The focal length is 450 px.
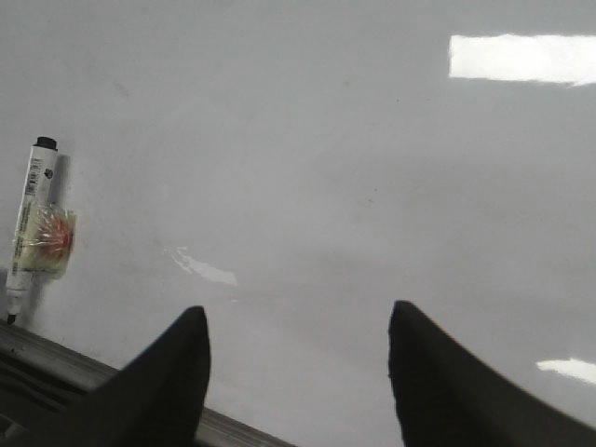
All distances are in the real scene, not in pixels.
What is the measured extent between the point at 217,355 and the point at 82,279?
12.1cm

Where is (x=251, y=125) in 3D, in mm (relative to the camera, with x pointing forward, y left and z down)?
(288, 32, -56)

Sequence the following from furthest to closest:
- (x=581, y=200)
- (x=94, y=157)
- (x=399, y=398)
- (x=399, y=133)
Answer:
(x=94, y=157) > (x=399, y=133) > (x=581, y=200) > (x=399, y=398)

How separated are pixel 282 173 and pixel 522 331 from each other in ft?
0.51

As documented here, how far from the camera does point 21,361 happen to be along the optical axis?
1.097 ft

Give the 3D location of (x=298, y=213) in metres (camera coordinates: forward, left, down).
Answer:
(0.271, 0.002, 0.000)

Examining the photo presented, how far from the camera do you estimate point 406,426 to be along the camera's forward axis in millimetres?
103

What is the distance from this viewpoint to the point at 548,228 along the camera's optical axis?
8.66 inches

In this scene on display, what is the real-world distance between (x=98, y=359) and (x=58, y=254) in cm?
8.4

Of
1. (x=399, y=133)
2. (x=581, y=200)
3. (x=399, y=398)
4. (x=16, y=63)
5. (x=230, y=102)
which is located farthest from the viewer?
(x=16, y=63)

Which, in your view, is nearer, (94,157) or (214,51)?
(214,51)

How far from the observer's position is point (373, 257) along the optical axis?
0.830 ft

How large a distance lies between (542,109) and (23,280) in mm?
361

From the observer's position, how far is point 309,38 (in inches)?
10.87

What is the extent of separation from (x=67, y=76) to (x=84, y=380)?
0.23m

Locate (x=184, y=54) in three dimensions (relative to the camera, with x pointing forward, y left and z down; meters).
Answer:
(0.313, 0.080, -0.109)

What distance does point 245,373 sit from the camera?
27.7 cm

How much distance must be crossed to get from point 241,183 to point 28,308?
0.20m

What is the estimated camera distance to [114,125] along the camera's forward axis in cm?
33.3

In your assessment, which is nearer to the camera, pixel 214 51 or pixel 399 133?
pixel 399 133

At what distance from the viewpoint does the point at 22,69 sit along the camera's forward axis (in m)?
0.38

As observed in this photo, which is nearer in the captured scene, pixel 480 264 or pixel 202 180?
pixel 480 264

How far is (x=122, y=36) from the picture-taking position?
33.6 cm
